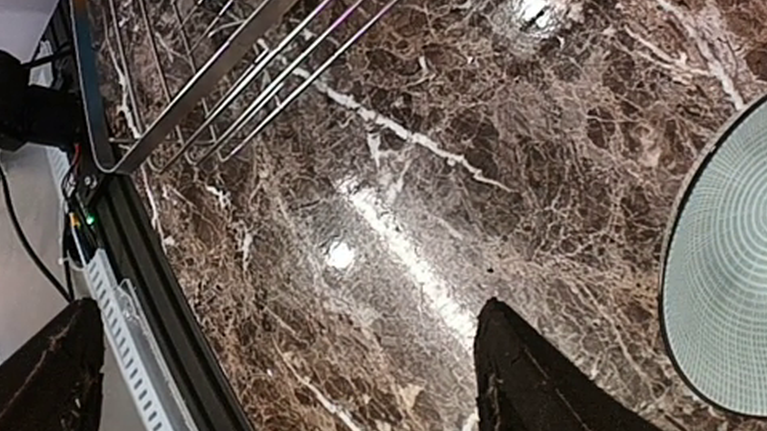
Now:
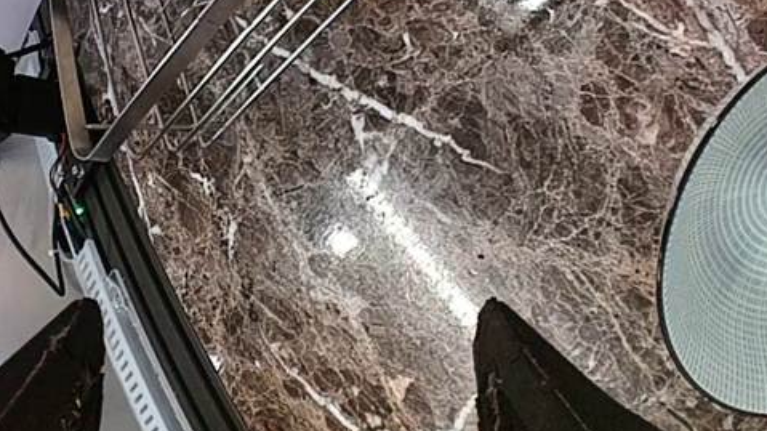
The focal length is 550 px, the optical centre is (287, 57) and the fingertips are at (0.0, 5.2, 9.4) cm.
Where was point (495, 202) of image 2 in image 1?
[505, 219]
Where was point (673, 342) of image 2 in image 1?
[672, 349]
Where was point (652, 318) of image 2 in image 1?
[652, 329]
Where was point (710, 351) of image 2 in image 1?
[706, 358]
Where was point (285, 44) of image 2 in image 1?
[305, 64]
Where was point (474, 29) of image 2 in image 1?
[488, 55]
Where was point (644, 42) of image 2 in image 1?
[648, 70]
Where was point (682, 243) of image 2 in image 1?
[681, 258]
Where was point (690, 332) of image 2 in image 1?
[688, 340]
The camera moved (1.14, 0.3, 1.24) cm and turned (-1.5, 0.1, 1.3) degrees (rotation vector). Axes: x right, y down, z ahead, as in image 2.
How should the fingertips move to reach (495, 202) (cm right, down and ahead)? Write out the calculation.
In image 1: (505, 219)
Lens distortion: too large to triangulate
Estimated depth ≈ 23.9 cm
Right of the camera ≈ 9.7 cm
Down from the camera ≈ 6.8 cm
From the fingertips = (right, down, depth) - fingertips = (9.7, 6.8, 23.9) - (0.0, 5.2, 9.4) = (9.7, 1.6, 14.5) cm
Between the fingers? no
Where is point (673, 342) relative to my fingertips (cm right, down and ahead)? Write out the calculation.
In image 1: (672, 349)
Lens distortion: too large to triangulate
Estimated depth ≈ 10.7 cm
Right of the camera ≈ 10.2 cm
Down from the camera ≈ 7.6 cm
From the fingertips = (right, down, depth) - fingertips = (10.2, 7.6, 10.7) - (0.0, 5.2, 9.4) = (10.2, 2.4, 1.3) cm
Between the fingers? no
